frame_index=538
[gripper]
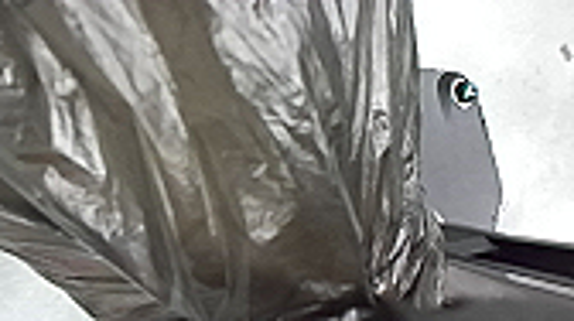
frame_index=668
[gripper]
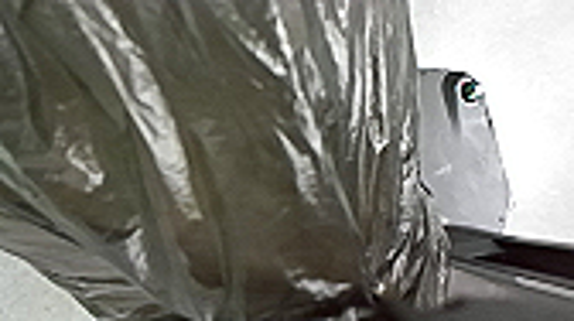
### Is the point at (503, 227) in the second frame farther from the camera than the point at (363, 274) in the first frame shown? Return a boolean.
True

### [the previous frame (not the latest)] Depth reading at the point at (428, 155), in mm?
~530 mm

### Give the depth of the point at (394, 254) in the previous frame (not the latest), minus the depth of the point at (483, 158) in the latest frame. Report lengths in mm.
-409 mm

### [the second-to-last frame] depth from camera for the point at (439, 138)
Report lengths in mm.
~544 mm

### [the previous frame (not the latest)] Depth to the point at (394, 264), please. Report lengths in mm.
~140 mm

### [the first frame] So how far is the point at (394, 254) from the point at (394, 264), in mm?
~5 mm

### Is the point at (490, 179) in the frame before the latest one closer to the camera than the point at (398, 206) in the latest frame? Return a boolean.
False

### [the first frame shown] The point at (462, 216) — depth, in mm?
~534 mm

